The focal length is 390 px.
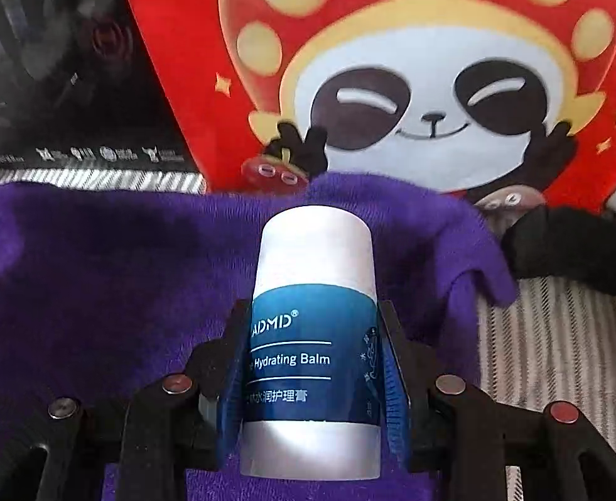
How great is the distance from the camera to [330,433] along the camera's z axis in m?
0.08

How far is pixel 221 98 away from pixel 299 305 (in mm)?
96

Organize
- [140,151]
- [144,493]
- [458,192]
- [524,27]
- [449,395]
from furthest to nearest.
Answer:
[140,151], [458,192], [524,27], [449,395], [144,493]

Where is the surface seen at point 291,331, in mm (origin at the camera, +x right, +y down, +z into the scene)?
(-4, 20, 91)

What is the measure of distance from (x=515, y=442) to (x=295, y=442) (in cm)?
4.8

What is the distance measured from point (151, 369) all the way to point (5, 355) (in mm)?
102

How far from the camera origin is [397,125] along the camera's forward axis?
0.455 ft

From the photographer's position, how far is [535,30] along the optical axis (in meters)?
0.10

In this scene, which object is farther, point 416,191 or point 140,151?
point 140,151

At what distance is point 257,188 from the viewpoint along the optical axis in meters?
0.18

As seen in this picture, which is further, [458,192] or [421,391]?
[458,192]

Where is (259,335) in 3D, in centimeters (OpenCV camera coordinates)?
(-1.2, 2.1, 9.5)

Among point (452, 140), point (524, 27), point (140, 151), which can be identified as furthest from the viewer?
point (140, 151)

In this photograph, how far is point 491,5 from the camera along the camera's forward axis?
3.64 inches

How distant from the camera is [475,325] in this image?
5.05 inches

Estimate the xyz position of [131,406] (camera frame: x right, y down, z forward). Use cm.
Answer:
(-3.5, 3.2, 6.8)

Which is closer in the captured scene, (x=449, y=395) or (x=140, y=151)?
(x=449, y=395)

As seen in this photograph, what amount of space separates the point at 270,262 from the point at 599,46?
135 mm

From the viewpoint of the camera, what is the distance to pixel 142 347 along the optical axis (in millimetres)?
166

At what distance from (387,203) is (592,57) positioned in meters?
0.10

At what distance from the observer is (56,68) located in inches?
6.18

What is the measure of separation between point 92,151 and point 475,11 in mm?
226

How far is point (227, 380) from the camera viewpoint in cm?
8.0
